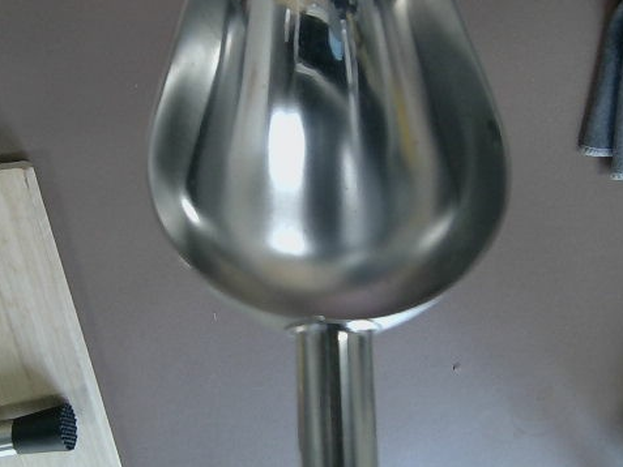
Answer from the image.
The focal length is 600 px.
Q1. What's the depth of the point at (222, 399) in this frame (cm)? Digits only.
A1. 44.8

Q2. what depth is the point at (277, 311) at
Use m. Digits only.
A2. 0.130

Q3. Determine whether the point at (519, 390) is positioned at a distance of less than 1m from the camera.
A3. yes

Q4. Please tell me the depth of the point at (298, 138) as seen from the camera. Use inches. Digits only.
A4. 5.0

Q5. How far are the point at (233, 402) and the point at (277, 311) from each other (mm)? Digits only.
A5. 343

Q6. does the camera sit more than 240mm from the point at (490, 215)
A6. no

